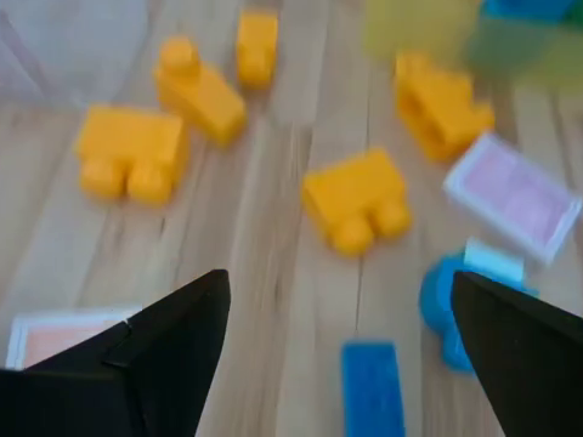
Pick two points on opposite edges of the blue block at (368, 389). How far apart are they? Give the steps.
Real size ≈ 3.2 cm
Edge pixels: (344, 391), (399, 387)
Apparent size = sqrt((399 - 344)^2 + (391 - 387)^2) = 55 px
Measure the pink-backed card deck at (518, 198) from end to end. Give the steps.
Real size ≈ 9.1 cm
Edge pixels: (462, 158), (567, 233)
Apparent size = sqrt((567 - 462)^2 + (233 - 158)^2) = 129 px
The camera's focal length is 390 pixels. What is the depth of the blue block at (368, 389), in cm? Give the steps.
Distance from the camera = focal length * real size / apparent size = 390 * 3.2 / 55 = 22.7 cm
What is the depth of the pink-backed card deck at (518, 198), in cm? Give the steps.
Distance from the camera = focal length * real size / apparent size = 390 * 9.1 / 129 = 27.5 cm
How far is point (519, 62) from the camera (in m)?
0.336
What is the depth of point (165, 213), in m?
0.272
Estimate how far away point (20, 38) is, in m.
0.259
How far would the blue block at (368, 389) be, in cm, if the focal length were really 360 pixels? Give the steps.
Distance from the camera = focal length * real size / apparent size = 360 * 3.2 / 55 = 20.9 cm
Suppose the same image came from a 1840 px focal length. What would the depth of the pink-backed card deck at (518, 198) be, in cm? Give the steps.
Distance from the camera = focal length * real size / apparent size = 1840 * 9.1 / 129 = 129.8 cm
